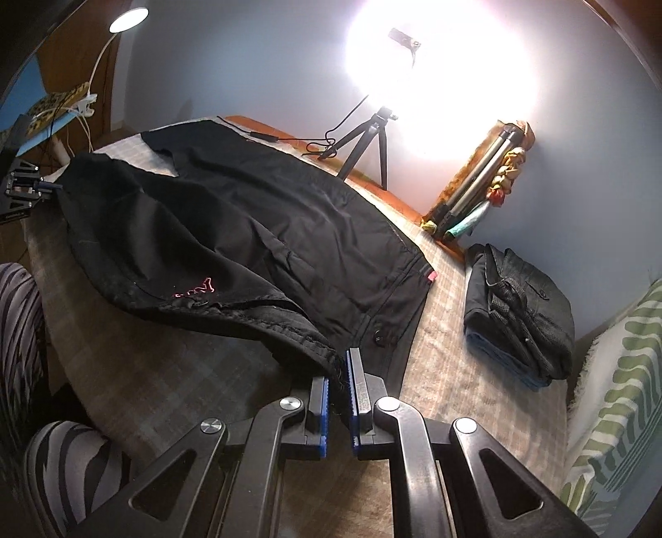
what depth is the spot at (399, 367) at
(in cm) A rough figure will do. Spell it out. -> twenty-seven centimetres
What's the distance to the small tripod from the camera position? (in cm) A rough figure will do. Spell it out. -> forty-three centimetres
